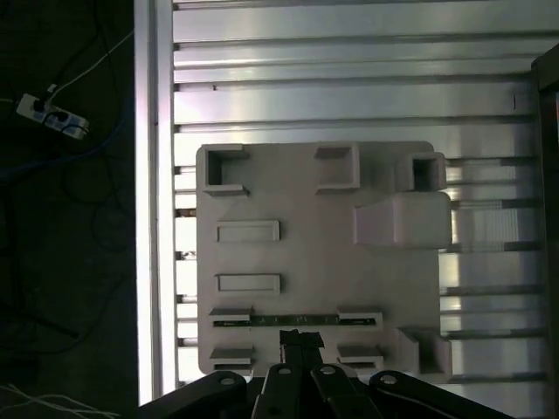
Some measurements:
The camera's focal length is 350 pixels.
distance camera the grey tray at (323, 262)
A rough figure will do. 12 inches
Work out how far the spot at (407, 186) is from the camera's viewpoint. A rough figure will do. 11 inches
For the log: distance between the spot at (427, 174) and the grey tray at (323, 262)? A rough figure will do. 5 inches
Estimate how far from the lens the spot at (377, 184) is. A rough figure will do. 12 inches
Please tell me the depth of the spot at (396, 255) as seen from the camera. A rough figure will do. 12 inches
